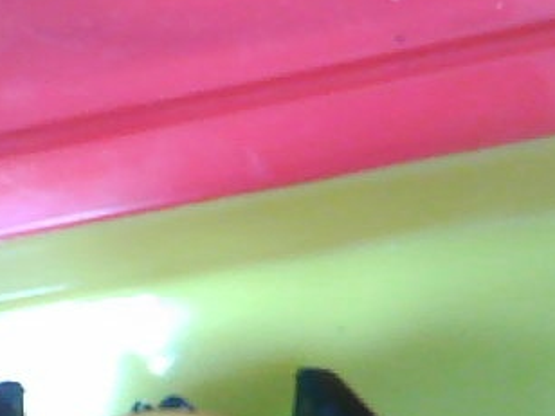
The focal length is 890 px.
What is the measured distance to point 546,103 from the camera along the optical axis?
0.485ft

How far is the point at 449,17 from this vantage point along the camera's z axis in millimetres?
178

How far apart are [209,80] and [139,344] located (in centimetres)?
5.4

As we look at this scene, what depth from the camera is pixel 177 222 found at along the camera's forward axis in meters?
0.145

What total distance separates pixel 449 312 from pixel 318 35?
0.059m

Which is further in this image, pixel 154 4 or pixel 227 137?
pixel 154 4

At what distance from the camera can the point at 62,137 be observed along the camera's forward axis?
0.157 m

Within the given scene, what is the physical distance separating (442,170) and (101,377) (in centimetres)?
7.5

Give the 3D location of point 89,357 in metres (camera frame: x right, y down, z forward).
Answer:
(-0.036, 0.029, 0.170)

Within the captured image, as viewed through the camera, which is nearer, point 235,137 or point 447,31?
point 235,137

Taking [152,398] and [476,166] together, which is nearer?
[476,166]

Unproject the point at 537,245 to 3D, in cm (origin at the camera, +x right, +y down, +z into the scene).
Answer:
(4.8, 0.7, 17.6)

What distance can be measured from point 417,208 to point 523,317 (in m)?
0.034

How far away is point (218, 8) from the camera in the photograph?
0.177 m

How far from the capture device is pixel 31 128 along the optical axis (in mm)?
170

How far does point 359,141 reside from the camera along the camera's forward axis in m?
0.146

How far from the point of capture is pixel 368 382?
17.2cm

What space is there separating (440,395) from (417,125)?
0.055 metres

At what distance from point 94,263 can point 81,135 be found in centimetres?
2.4

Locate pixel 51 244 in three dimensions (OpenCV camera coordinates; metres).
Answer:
(-0.038, 0.006, 0.145)

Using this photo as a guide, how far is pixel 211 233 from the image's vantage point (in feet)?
0.482
